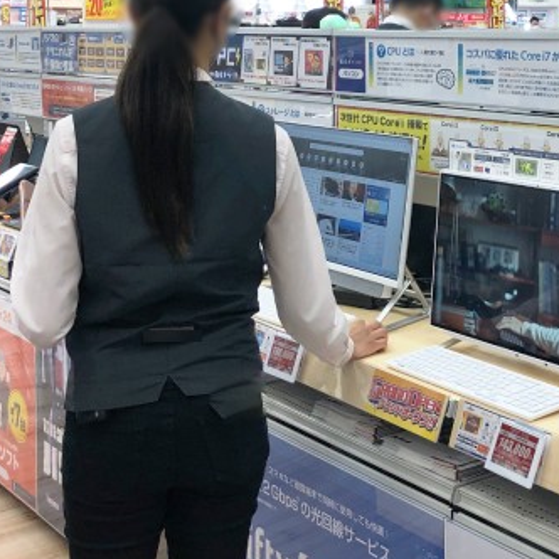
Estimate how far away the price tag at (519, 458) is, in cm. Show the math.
Edges: (526, 425), (508, 480)
Physical size ≈ 9.6 cm
Size in the image = √((526 − 508)² + (480 − 425)²) = 58 px
Focal length ≈ 1000 px
Depth = focal length × physical size / size in the image = 1000 × 9.6 / 58 = 165.5 cm
